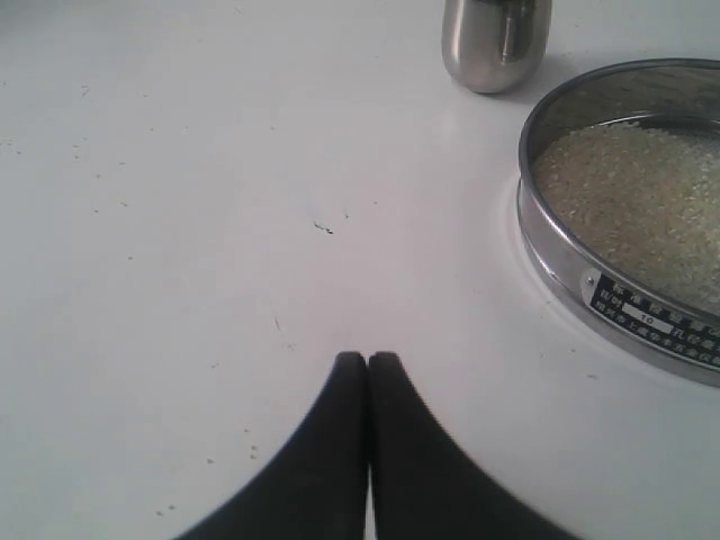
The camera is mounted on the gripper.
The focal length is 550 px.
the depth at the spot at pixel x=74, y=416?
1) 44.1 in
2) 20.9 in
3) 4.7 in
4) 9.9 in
4) 9.9 in
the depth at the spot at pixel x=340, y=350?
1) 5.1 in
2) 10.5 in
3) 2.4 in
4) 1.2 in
2) 10.5 in
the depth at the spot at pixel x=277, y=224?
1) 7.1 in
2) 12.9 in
2) 12.9 in
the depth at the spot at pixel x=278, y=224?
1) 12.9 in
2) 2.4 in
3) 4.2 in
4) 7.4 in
1) 12.9 in
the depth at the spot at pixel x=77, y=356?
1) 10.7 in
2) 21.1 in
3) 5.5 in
1) 10.7 in
